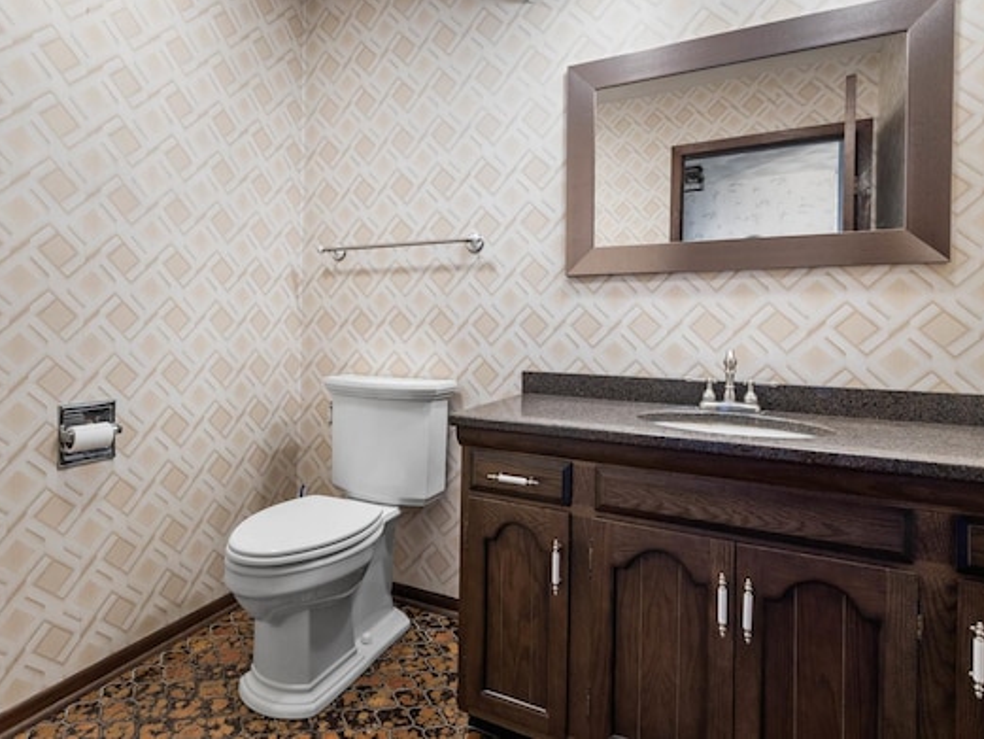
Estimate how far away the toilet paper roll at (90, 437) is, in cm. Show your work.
Edge pixels: (61, 438), (119, 430)
Actual size ≈ 17.2 cm
Size in pixels = √((119 - 61)² + (438 - 430)²) = 59 px
Focal length ≈ 550 px
Distance from the camera = focal length × actual size / size in pixels = 550 × 17.2 / 59 = 160.3 cm
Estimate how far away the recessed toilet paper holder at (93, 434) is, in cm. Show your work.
Edge pixels: (88, 402), (88, 464)
Actual size ≈ 18.5 cm
Size in pixels = 464 - 402 = 62 px
Distance from the camera = focal length × actual size / size in pixels = 550 × 18.5 / 62 = 164.1 cm
